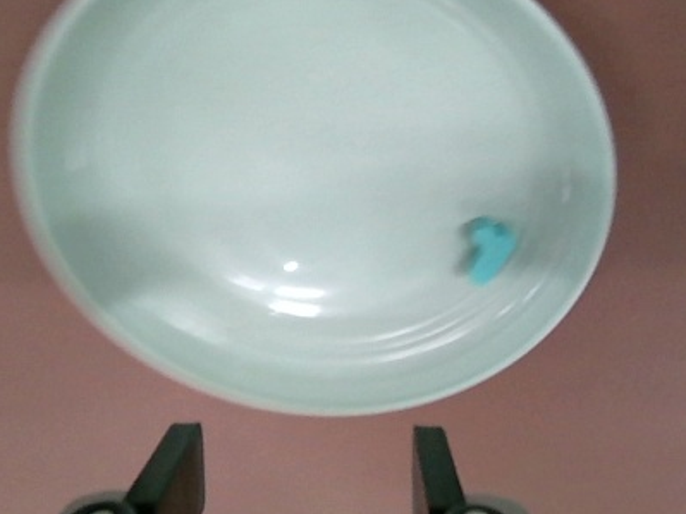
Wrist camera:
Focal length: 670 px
[INFO] left/right shift for the green plate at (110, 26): left by 3 inches
[INFO] the teal letter offset from fingertips along pointing direction: 4 inches
[INFO] the teal letter L/R of the fingertips: right
